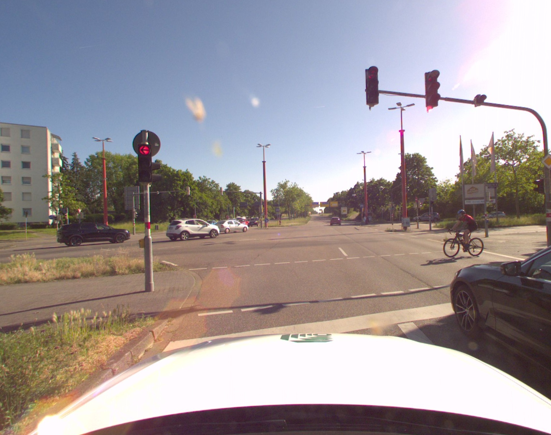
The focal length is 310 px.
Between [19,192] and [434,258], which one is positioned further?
[19,192]

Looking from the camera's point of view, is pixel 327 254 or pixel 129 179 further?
pixel 129 179

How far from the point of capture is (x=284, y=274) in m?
8.70

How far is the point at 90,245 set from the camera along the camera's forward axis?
23324 millimetres

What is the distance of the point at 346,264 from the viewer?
9.95 metres

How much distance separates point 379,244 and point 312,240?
4894 millimetres

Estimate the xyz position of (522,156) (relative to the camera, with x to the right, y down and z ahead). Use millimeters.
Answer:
(29758, -7184, 34853)

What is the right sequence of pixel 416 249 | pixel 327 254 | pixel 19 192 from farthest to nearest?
1. pixel 19 192
2. pixel 416 249
3. pixel 327 254

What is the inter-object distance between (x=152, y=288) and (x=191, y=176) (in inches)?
2508

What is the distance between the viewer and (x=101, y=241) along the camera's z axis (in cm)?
2451

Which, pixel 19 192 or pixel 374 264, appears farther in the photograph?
pixel 19 192

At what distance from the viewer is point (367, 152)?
5327 centimetres

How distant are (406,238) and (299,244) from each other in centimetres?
770

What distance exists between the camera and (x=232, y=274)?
8865 mm

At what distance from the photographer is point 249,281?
7.92 metres

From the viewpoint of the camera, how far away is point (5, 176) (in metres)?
58.4

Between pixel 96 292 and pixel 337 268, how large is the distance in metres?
6.10

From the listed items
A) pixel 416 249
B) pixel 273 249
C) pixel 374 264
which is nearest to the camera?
pixel 374 264

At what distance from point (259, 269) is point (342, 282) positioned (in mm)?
3124

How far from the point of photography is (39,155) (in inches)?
2379

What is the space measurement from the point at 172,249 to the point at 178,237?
6806mm

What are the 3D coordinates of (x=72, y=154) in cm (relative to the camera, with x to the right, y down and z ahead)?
(-5138, -1584, 8468)

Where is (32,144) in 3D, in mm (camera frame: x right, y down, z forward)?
(-43156, -12975, 60067)
